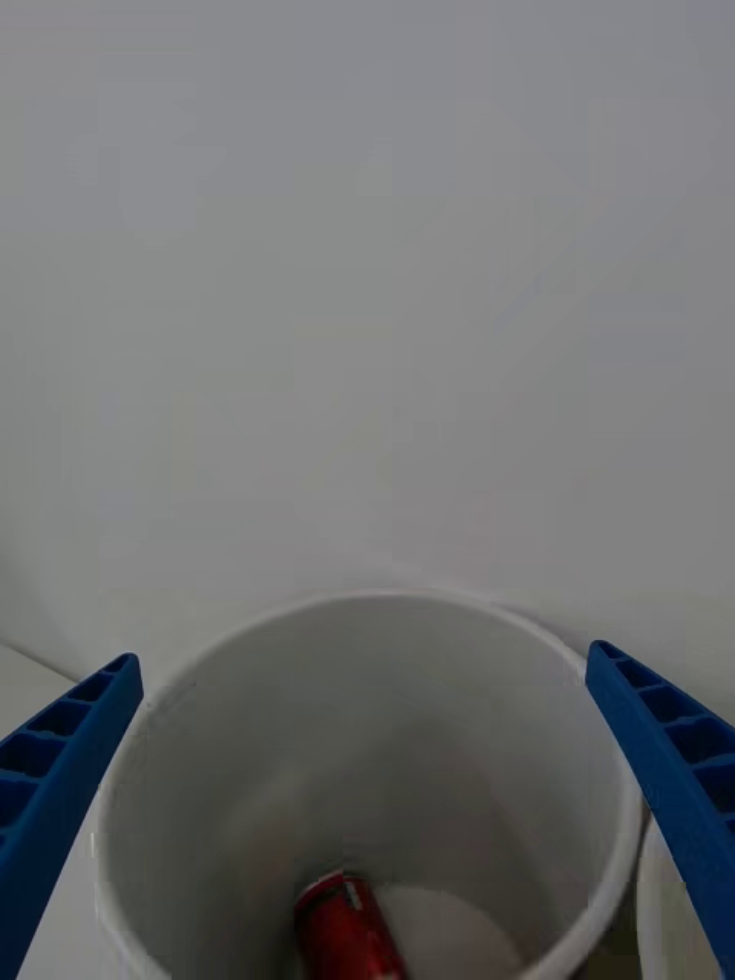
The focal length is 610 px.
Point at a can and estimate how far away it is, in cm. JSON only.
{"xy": [348, 927], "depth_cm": 35.2}
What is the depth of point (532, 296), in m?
0.239
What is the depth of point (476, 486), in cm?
28.8
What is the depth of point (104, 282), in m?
0.365
